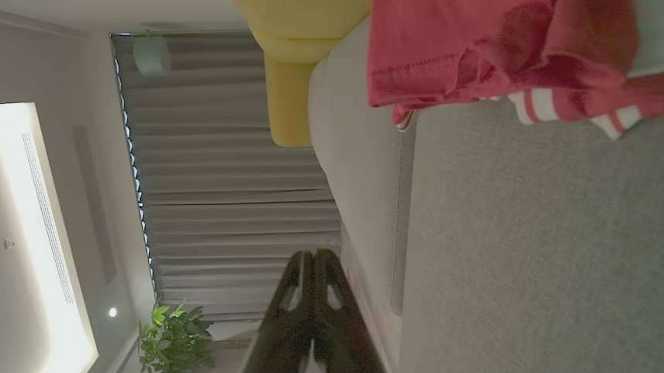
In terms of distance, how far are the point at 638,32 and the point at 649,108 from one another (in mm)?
24

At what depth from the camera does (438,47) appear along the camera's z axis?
179 millimetres

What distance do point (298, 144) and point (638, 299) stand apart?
3.036 metres

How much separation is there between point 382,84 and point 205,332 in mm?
3592

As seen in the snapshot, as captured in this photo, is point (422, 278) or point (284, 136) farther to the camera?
point (284, 136)

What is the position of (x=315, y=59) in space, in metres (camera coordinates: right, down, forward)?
(-0.095, -0.691, 2.185)

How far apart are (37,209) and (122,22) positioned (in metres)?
1.501

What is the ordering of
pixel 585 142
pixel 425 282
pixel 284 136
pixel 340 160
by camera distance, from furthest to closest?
pixel 284 136
pixel 340 160
pixel 425 282
pixel 585 142

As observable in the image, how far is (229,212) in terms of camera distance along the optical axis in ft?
12.590

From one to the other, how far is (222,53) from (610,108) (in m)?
3.713

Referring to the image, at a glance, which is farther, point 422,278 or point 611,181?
point 422,278

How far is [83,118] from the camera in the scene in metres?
3.340

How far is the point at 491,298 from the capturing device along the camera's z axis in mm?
216

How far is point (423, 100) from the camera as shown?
210 mm

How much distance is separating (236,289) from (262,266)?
1.320 feet

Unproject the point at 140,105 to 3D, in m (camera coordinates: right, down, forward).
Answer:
(-1.774, -0.745, 3.530)

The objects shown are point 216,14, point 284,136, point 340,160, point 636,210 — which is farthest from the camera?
point 284,136

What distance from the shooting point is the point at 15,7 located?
7.189ft

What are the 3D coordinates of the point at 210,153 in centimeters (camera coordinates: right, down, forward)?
(-117.1, -31.2, 368.4)

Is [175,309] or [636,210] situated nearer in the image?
[636,210]

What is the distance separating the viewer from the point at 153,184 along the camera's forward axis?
370.6 centimetres

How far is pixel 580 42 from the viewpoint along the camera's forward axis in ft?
0.352

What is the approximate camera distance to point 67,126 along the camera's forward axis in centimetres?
308.8
